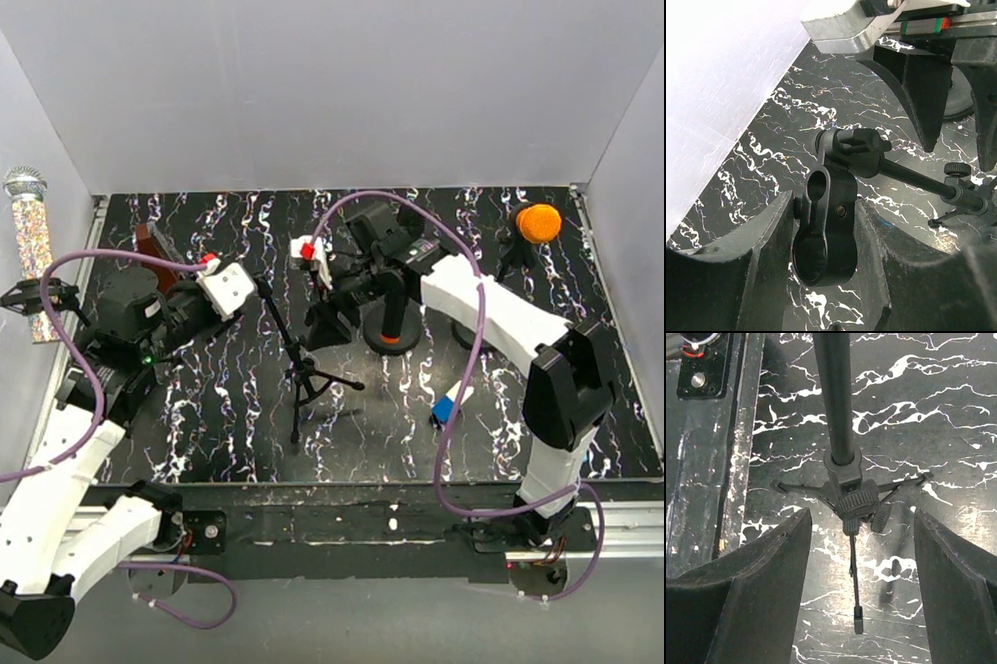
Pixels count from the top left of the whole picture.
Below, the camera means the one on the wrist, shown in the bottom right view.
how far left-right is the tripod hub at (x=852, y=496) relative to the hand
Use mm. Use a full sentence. Laterally, the tripod hub at (x=852, y=496) lies away from the gripper tips by 4 millimetres to the left.
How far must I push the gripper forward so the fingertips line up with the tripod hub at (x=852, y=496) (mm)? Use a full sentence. In the gripper's forward direction, the gap from the tips to the tripod hub at (x=852, y=496) measures 8 millimetres.
